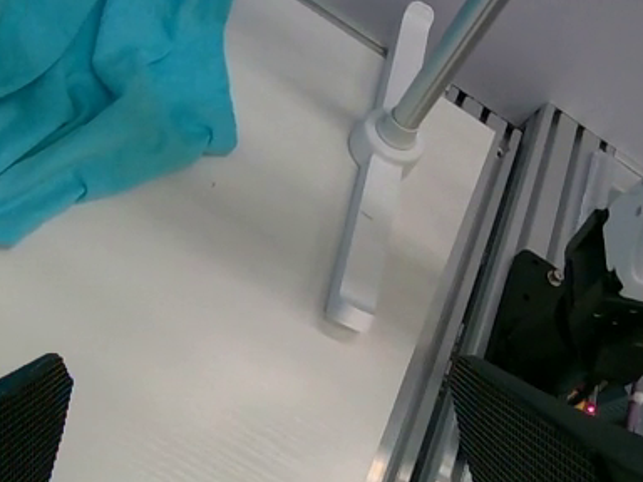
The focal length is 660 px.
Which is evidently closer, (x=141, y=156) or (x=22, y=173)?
(x=22, y=173)

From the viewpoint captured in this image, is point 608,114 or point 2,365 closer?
point 2,365

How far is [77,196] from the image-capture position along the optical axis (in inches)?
16.22

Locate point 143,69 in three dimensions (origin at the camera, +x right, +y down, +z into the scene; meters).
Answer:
(-0.131, -0.126, 0.480)

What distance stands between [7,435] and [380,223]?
0.402 m

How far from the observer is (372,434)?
425 millimetres

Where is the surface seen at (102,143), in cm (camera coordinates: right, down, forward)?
(-14.2, -6.3, 41.8)

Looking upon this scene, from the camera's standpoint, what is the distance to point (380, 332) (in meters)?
0.469

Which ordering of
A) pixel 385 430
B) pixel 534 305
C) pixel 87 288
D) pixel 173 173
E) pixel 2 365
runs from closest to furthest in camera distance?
pixel 2 365 → pixel 87 288 → pixel 385 430 → pixel 173 173 → pixel 534 305

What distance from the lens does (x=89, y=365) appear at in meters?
0.368

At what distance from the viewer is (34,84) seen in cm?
43.2

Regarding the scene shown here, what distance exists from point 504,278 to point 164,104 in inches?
11.93

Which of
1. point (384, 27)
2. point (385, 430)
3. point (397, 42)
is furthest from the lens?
point (384, 27)

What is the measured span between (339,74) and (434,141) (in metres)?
0.104

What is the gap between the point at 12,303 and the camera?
368mm

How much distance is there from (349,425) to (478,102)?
0.427m

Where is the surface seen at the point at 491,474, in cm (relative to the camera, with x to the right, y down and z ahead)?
(3.3, 4.6, 12.7)

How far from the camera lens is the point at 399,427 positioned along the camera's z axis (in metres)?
0.438

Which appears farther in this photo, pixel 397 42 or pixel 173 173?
pixel 397 42

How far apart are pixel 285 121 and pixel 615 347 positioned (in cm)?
29.4

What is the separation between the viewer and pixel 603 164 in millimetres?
690

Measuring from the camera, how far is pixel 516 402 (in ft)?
0.386

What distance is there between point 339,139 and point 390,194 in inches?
2.81
